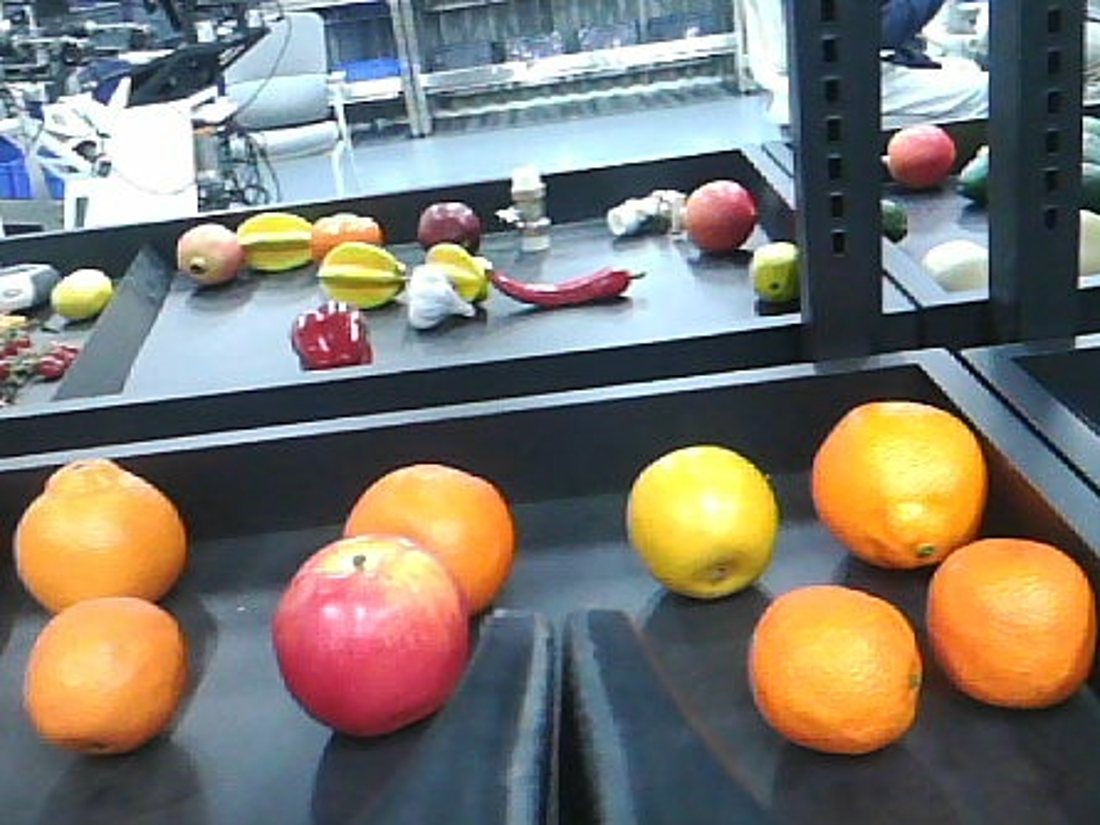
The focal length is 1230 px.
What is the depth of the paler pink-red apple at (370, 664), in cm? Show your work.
Real size ≈ 9.9 cm
Opposite edges: (370, 537), (370, 734)
Size in the image = 734 - 537 = 197 px
Distance = focal length * real size / size in the image = 1230 * 9.9 / 197 = 61.8 cm
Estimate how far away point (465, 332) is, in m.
1.237
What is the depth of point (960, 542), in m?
0.678
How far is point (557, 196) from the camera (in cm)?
159.2
